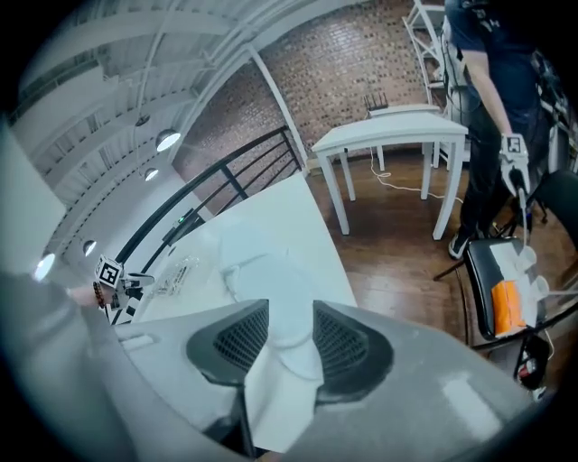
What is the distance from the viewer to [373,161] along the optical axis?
1.773m

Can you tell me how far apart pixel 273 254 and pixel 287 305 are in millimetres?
97

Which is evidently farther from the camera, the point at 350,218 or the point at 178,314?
the point at 350,218

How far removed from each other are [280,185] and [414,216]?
1.182 meters

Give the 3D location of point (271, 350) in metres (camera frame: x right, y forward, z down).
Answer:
(-0.021, 0.120, 0.129)

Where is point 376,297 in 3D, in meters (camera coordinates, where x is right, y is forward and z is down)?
(0.522, 0.710, 0.398)

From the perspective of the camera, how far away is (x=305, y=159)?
224.7 cm

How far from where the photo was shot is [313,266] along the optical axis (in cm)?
17.9

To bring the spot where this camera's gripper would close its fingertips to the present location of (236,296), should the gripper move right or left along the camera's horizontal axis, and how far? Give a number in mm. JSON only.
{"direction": "left", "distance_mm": 80}

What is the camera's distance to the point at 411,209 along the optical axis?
0.973 m

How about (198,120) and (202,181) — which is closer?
(202,181)

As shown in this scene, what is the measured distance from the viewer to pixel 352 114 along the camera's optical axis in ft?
4.889

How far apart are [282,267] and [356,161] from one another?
2.406m

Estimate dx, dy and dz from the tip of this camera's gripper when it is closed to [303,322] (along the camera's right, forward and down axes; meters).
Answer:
(0.021, 0.024, 0.044)

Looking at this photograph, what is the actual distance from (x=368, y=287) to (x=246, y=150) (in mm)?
1820

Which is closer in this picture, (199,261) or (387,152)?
(199,261)

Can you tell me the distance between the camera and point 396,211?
3.413ft

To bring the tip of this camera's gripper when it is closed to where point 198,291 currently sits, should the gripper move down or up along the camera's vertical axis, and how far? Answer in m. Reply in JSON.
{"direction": "down", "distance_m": 0.077}

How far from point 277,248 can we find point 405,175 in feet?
6.120

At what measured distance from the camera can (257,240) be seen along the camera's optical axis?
281 mm

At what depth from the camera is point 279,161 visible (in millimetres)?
2629

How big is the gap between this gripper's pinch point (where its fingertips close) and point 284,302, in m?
0.061

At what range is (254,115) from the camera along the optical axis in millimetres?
2022

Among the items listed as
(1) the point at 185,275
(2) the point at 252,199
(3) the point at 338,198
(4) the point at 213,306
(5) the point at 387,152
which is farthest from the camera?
(5) the point at 387,152

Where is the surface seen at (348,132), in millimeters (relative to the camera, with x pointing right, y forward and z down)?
(337, 663, -590)

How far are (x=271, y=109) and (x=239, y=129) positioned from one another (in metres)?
0.867

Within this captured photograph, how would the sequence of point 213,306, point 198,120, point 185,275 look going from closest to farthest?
point 213,306 < point 185,275 < point 198,120
